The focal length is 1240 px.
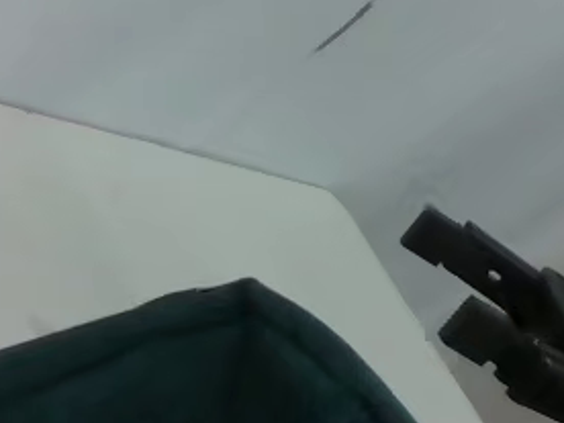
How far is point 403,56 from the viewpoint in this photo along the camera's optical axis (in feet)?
2.711

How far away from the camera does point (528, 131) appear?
3.620 ft

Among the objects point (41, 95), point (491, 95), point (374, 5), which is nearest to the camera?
point (41, 95)

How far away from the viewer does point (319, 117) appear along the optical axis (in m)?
0.844

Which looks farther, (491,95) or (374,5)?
(491,95)

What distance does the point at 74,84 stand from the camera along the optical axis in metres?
0.645

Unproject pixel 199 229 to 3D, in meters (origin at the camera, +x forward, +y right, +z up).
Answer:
(0.732, -0.049, -0.011)

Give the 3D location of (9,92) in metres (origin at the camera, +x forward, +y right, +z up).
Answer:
(0.622, -0.136, 0.059)

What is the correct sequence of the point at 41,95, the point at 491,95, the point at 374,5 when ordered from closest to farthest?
1. the point at 41,95
2. the point at 374,5
3. the point at 491,95

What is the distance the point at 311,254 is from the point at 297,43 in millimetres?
179

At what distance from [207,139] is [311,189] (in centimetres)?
17.5

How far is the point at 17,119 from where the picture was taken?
0.633 metres

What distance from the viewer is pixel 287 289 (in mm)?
787

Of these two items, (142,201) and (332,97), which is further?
(332,97)

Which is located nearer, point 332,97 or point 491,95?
point 332,97

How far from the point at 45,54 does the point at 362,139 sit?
0.358 m

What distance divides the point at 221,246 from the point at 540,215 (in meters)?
0.708

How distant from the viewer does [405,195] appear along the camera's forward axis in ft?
3.533

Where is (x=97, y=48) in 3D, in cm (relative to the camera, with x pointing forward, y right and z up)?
(62.7, -9.3, 8.2)

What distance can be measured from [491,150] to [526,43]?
0.602 ft

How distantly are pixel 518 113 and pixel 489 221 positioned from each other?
266mm

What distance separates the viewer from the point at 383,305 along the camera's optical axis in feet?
2.994

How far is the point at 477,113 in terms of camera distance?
99.5 cm
